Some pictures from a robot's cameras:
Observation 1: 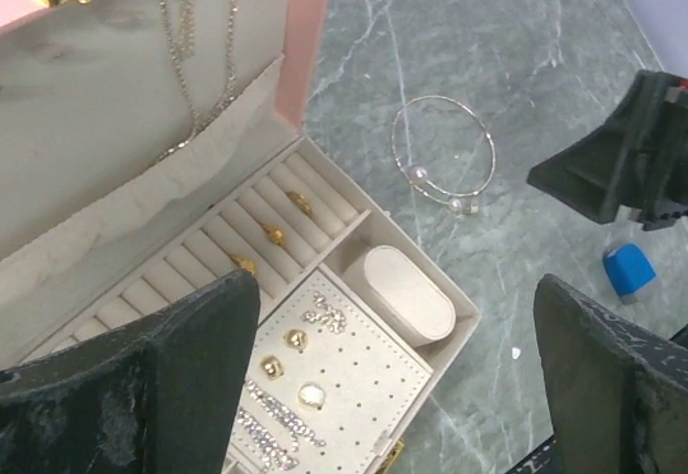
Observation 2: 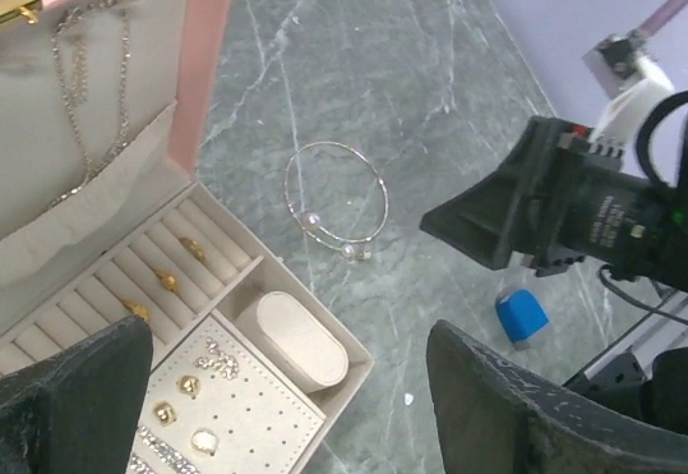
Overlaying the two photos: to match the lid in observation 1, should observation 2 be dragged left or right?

Right

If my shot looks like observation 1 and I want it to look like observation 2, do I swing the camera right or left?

Right

